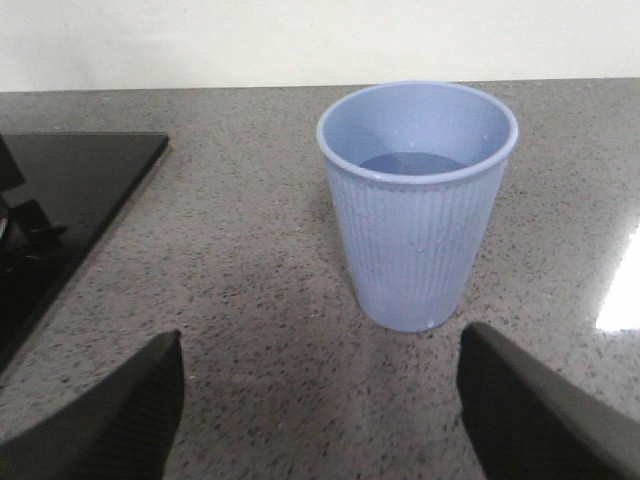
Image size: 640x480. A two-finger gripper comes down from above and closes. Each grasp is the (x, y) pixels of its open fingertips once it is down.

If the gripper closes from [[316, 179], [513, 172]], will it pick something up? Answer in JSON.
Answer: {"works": true}

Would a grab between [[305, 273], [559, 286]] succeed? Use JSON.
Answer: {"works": false, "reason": "misses"}

